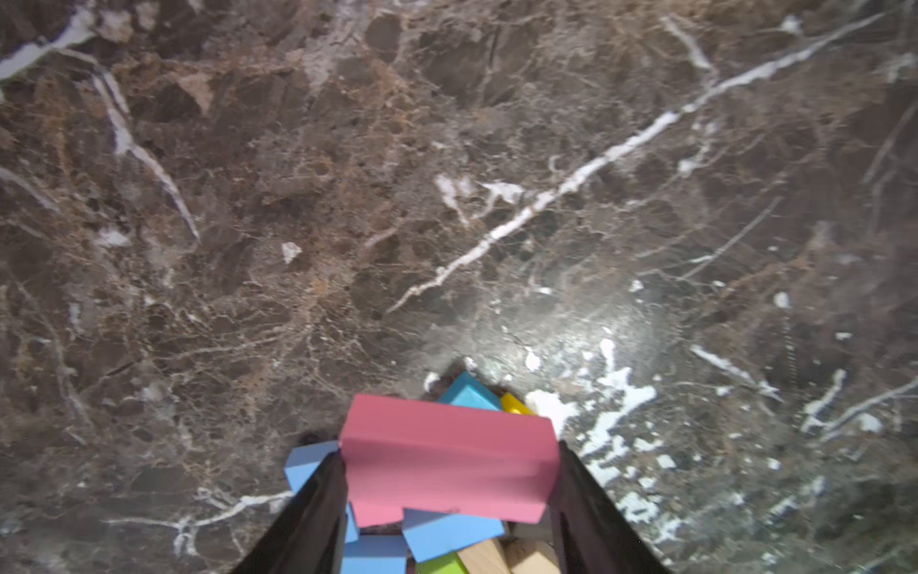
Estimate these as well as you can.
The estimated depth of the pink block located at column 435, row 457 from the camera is 4 inches.
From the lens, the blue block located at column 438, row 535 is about 8 inches away.
